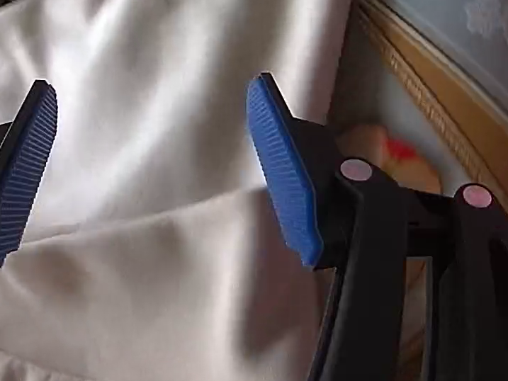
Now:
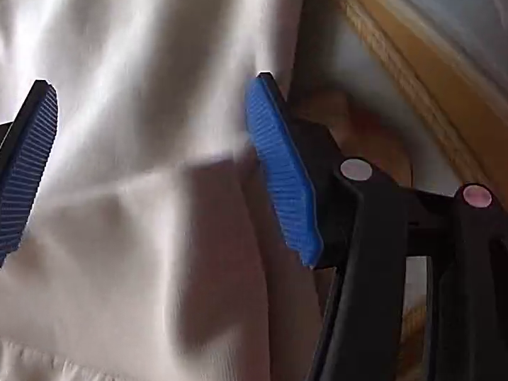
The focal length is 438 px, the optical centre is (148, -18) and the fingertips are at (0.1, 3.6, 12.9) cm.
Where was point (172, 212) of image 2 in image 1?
[234, 236]
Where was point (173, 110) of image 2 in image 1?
[229, 141]
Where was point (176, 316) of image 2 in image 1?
[235, 332]
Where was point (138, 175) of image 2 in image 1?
[195, 202]
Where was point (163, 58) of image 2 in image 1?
[218, 94]
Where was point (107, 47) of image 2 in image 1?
[159, 83]
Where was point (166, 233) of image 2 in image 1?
[227, 256]
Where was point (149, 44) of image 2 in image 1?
[204, 81]
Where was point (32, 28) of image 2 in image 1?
[72, 63]
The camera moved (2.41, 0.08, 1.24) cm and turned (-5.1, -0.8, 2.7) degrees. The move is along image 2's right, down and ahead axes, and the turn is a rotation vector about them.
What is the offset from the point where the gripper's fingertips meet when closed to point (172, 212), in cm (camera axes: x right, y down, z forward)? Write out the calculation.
Match in image 1: (234, 236)
Lens distortion: too large to triangulate
Depth by eye ≈ 11.0 cm
Right of the camera ≈ 0.7 cm
Down from the camera ≈ 6.4 cm
Offset = (right, down, depth) − fingertips = (0.7, 6.4, 11.0) − (0.1, 3.6, 12.9) = (0.6, 2.8, -1.9) cm
If I closed now, would that point be between the fingertips? no
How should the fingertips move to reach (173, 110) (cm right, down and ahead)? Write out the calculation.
Match in image 1: (229, 141)
Lens distortion: too large to triangulate
Depth by eye ≈ 13.9 cm
Right of the camera = (x − centre x) × depth ÷ focal length = (173 − 148) × 13.9 ÷ 438 = 0.8 cm
Down from the camera = (y − centre y) × depth ÷ focal length = (110 − (-18)) × 13.9 ÷ 438 = 4.1 cm
Offset = (right, down, depth) − fingertips = (0.8, 4.1, 13.9) − (0.1, 3.6, 12.9) = (0.7, 0.5, 1.0) cm
If I closed now, would that point be between the fingertips? maybe
